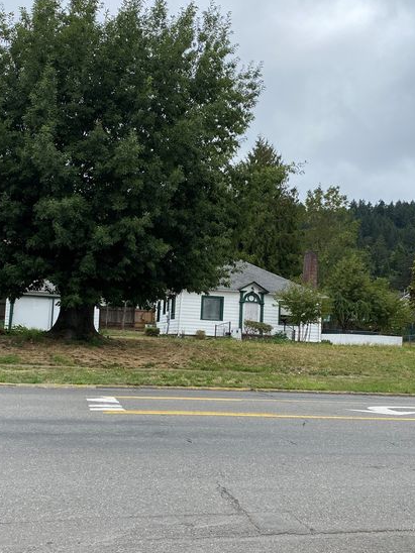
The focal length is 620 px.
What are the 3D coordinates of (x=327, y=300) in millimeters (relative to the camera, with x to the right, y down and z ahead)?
(6650, 1317, 34660)

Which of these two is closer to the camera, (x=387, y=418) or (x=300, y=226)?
(x=387, y=418)

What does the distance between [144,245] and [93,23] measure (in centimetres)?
711

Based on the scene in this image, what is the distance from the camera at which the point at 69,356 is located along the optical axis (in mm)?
18369

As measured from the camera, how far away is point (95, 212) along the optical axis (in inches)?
721

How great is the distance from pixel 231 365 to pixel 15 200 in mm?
8238

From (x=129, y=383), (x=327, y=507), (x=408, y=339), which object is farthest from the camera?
(x=408, y=339)

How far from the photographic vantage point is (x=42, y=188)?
18143mm

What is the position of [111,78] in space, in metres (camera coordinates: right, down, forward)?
(-2.82, -5.82, 18.41)

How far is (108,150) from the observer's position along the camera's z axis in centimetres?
1762

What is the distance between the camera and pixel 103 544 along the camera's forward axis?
176 inches

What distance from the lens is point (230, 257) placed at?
23.9 meters

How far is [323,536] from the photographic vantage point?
483cm

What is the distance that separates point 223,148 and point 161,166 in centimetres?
441

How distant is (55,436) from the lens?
808 centimetres

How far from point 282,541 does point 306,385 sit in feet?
39.0

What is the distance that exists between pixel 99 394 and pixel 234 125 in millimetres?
12478

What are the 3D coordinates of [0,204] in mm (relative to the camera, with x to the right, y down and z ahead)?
(-5865, -2044, 17669)

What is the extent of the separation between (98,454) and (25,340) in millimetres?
13689

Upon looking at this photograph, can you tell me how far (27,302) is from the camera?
3334 centimetres

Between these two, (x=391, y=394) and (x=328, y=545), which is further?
(x=391, y=394)

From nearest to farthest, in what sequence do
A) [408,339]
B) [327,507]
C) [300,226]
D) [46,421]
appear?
[327,507] < [46,421] < [408,339] < [300,226]
